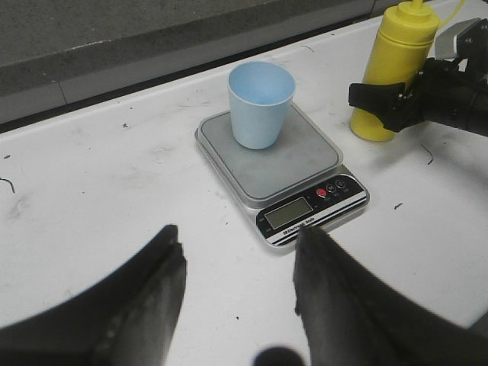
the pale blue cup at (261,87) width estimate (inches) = 2.5
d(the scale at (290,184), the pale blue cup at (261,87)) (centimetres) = 12.0
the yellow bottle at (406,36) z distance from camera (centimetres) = 40.6
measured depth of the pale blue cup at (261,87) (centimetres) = 44.0
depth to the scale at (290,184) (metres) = 0.427
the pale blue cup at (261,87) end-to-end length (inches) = 3.9
